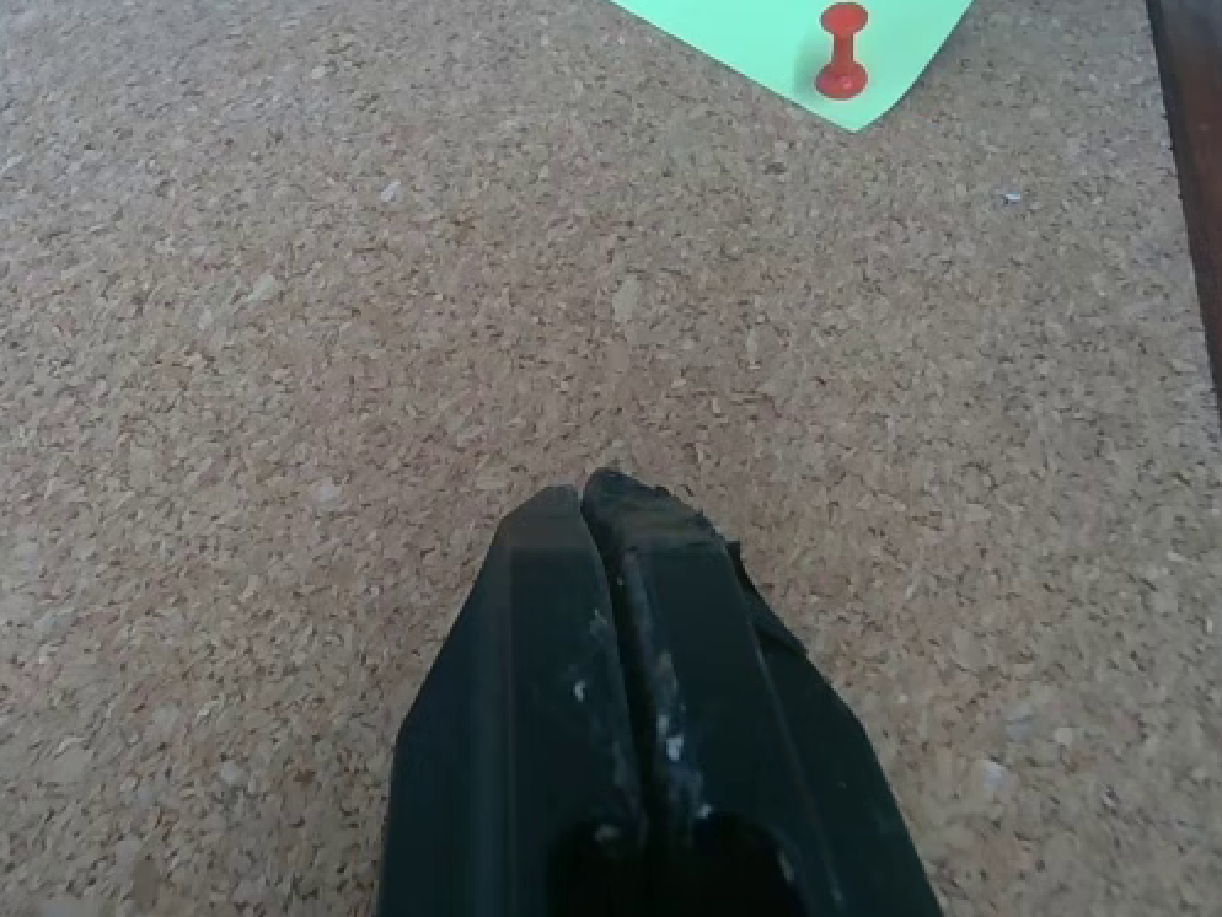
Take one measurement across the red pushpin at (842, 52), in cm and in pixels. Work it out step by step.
Real span ≈ 1.4 cm
Edge pixels: (842, 3), (842, 99)
Apparent span = 99 - 3 = 96 px
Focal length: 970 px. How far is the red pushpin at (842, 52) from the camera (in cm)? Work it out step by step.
Distance from the camera = focal length * real span / apparent span = 970 * 1.4 / 96 = 14.1 cm
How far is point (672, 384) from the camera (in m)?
0.116
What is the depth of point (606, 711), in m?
0.065
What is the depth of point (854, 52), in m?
0.155
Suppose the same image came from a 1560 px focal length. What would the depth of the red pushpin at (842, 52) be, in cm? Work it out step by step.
Distance from the camera = focal length * real span / apparent span = 1560 * 1.4 / 96 = 22.8 cm
